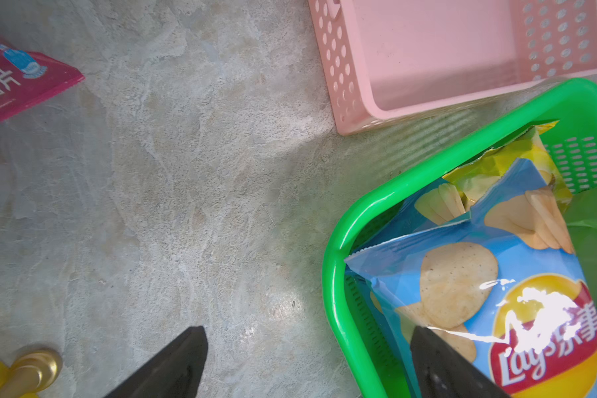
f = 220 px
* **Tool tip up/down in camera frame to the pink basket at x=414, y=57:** Up.
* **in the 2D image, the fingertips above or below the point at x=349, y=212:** Below.
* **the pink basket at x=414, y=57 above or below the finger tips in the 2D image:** Above.
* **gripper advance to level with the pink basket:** 26.0 cm.
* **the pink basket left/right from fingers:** Right: 12.8 cm.
